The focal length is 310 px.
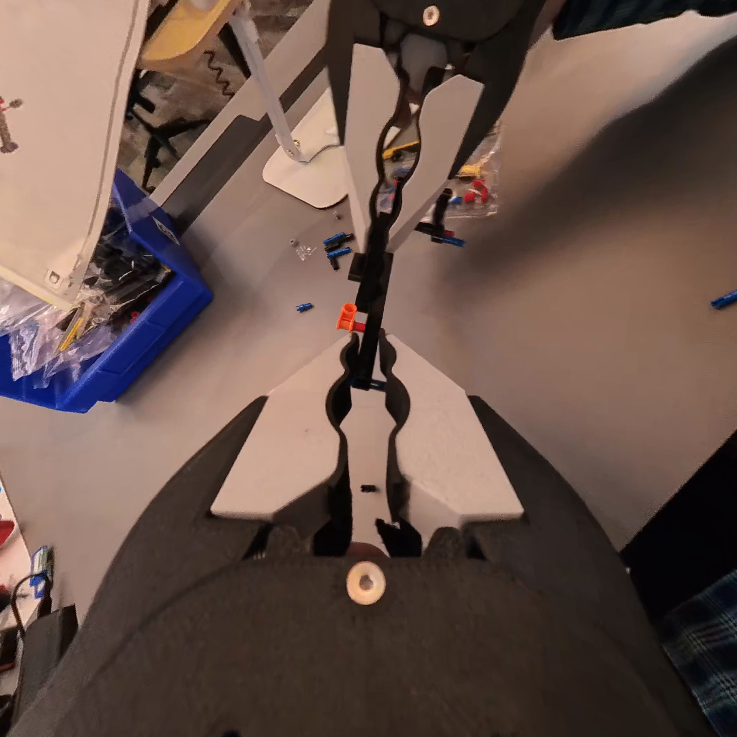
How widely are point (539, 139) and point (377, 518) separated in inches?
12.85

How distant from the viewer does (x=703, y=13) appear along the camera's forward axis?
0.204m

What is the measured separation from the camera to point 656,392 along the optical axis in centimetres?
17.3

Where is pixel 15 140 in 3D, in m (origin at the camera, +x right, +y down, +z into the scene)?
(-0.253, -0.163, 0.222)

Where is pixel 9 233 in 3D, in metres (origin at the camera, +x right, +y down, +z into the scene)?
(-0.291, -0.110, 0.251)

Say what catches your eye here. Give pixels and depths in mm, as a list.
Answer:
- long black lego assembly [372,279]: 170 mm
- orange connector [346,317]: 157 mm
- small black sub-assembly [438,223]: 219 mm
- blue bin [131,359]: 341 mm
- grey table [558,319]: 207 mm

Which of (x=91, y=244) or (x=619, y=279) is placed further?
(x=91, y=244)

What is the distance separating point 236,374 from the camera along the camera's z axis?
0.314 metres

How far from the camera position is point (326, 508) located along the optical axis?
0.235 ft

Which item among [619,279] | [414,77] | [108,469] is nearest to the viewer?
[414,77]

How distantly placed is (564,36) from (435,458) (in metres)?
0.274

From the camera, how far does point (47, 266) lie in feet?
0.852

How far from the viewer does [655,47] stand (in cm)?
24.2

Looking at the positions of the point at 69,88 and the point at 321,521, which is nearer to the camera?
the point at 321,521

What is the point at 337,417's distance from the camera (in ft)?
0.335

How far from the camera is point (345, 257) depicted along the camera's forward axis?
0.306 m

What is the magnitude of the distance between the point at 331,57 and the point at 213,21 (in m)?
0.137

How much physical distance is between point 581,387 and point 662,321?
5.9 cm
